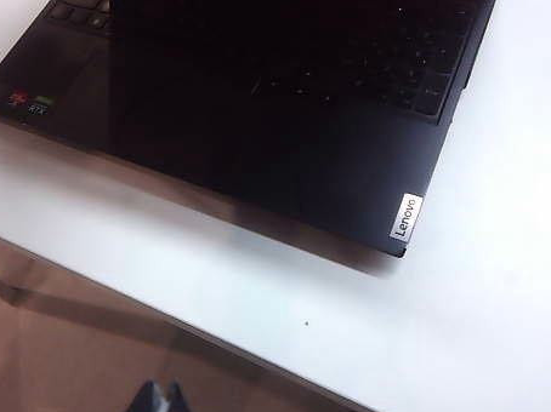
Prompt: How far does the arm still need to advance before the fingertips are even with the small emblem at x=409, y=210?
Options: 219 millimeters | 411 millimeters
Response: 219 millimeters

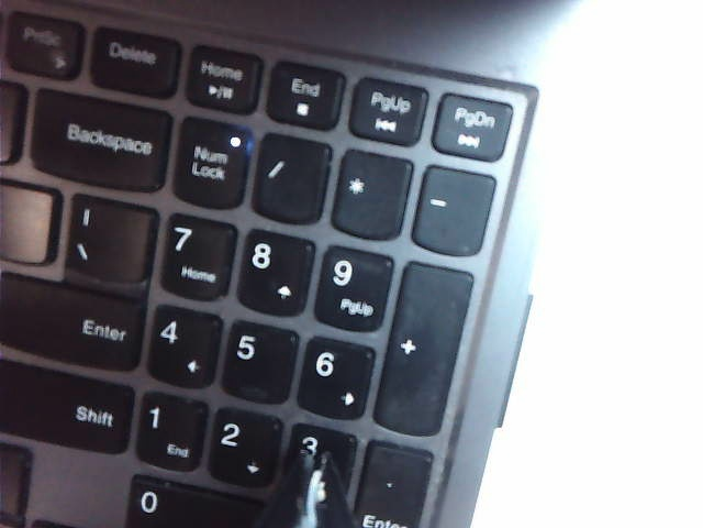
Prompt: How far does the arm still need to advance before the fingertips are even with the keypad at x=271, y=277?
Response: 20 millimeters

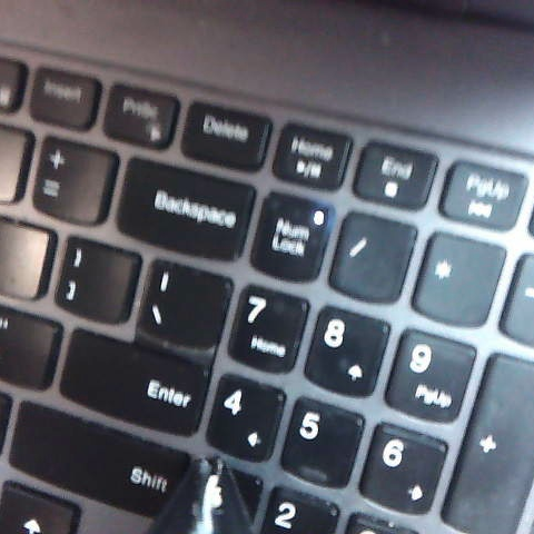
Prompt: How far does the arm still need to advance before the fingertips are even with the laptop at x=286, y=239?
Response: 24 millimeters

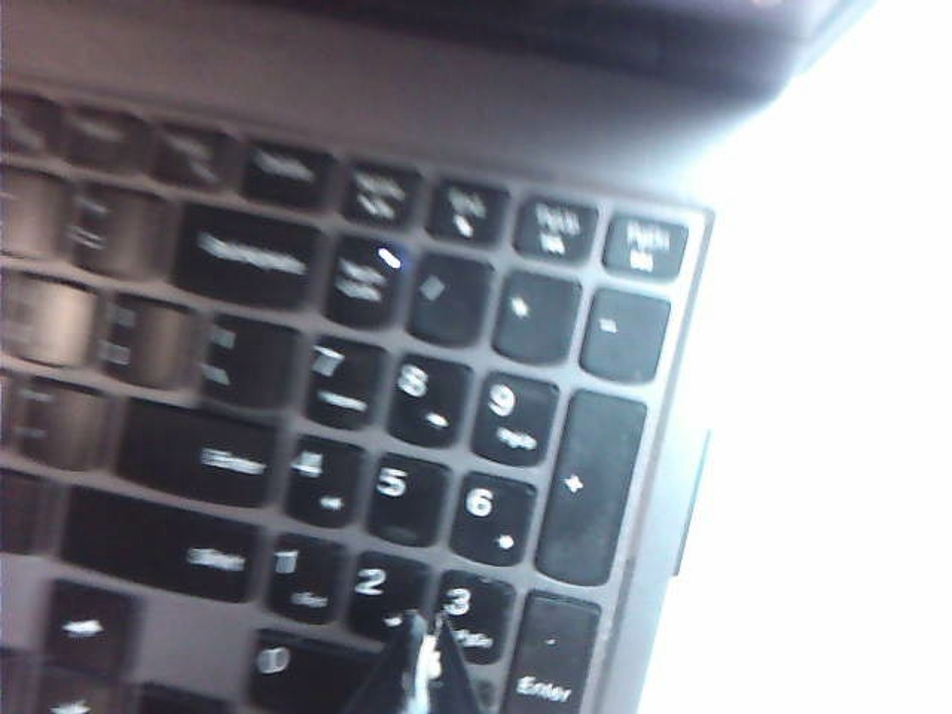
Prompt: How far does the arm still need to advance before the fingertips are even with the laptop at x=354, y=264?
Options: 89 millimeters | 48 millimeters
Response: 48 millimeters

